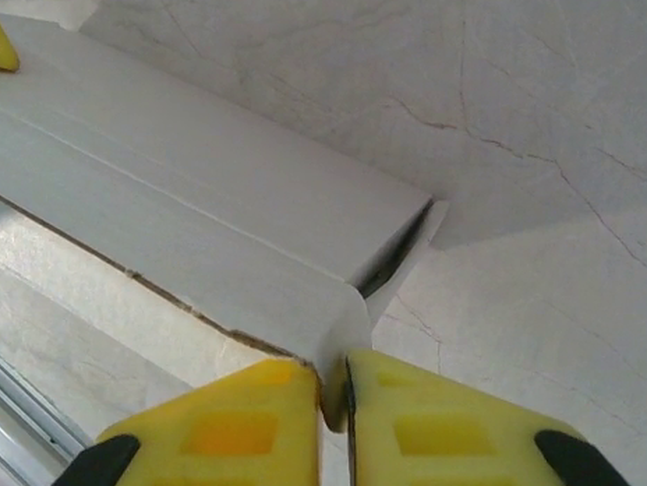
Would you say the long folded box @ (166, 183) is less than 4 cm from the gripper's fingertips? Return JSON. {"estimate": false}
